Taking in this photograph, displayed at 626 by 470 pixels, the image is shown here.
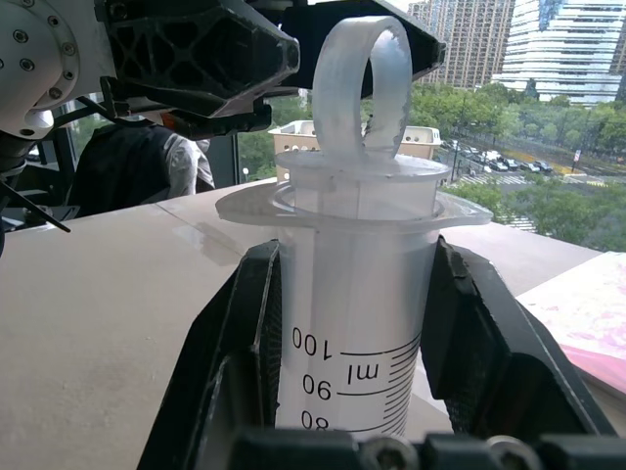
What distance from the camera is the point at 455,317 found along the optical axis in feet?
0.24

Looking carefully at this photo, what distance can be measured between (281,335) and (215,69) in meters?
0.07

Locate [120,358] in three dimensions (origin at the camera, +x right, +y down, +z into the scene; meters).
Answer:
(-0.145, 0.097, 0.299)

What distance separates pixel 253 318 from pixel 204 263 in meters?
0.40

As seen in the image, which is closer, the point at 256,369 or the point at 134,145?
the point at 256,369

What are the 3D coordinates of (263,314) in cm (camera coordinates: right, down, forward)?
(-0.8, 1.4, 6.9)

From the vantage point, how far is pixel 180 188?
964 mm

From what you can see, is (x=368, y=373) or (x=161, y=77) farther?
(x=161, y=77)

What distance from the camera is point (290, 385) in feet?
0.30

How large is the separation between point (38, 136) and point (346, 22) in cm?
20.0

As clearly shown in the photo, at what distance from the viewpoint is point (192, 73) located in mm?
110

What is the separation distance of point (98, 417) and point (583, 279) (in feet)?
1.32

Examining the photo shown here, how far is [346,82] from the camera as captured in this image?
0.228 ft

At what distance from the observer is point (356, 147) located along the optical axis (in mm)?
75

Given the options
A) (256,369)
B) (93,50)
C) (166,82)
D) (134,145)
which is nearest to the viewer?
(256,369)

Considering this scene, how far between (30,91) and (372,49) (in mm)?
179

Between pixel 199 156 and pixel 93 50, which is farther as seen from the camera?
pixel 199 156

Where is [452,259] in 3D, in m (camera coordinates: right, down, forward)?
(0.030, 0.005, 0.080)

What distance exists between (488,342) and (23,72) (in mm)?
210

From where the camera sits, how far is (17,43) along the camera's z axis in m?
0.17

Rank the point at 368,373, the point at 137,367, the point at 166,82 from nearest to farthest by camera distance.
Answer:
1. the point at 368,373
2. the point at 166,82
3. the point at 137,367

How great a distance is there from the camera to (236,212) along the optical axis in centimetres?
8.5

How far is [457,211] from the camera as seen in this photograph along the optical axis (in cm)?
8.1
